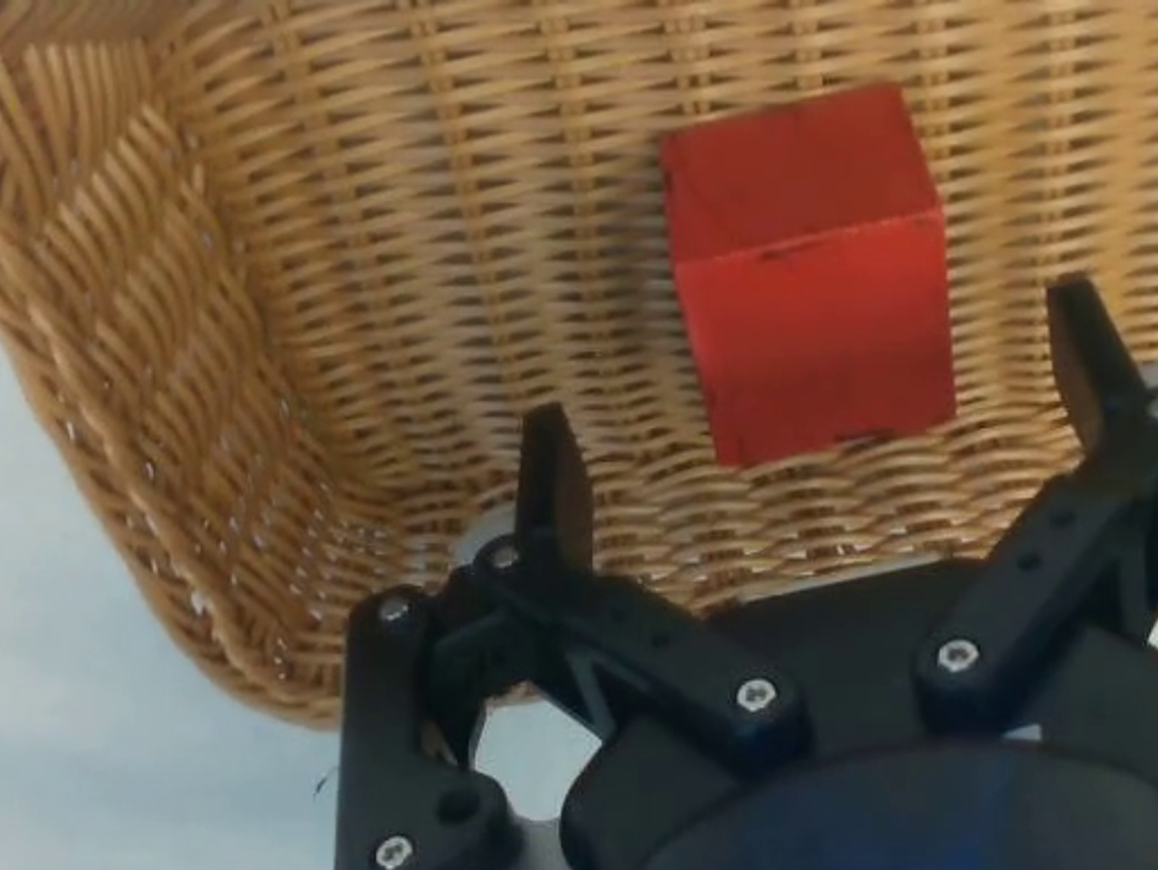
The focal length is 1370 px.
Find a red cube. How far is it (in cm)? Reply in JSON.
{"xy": [805, 212], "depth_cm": 25.2}
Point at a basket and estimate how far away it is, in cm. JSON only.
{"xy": [284, 246], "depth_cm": 30.0}
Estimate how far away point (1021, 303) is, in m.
0.320
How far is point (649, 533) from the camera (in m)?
0.342
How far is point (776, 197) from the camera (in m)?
0.258
